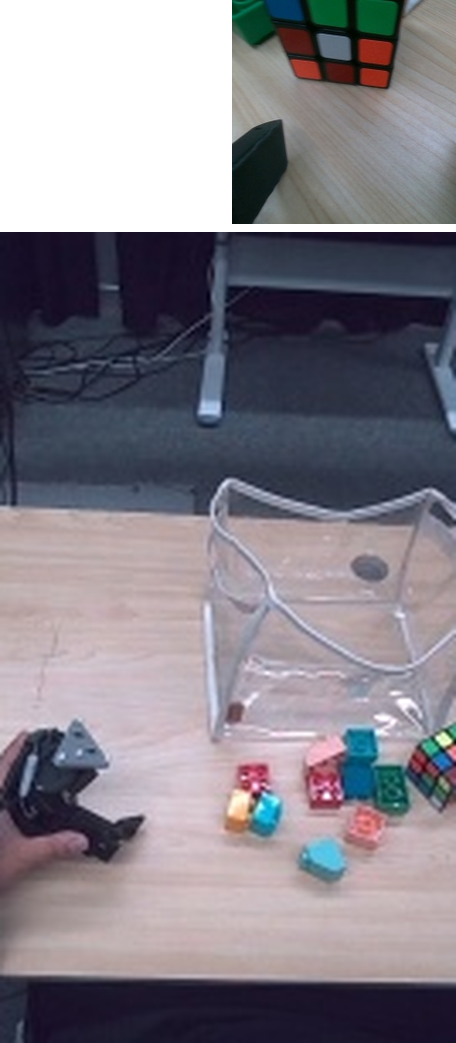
Question: Determine whether the surface at (411, 165) is located at a distance greater than 20 cm from the camera. Write 1 for yes and 0 for no.
Answer: 0

Question: How much farther into the scene does the surface at (393, 106) lie than the surface at (247, 136)? Use a full sentence.
Answer: From the viewpoint, the surface at (393, 106) is farther than the surface at (247, 136) by approximately 3.9 cm.

Question: What distance is the surface at (371, 174) from the camera at? Use a full sentence.
Answer: The surface at (371, 174) lies at roughly 9.4 cm from the camera.

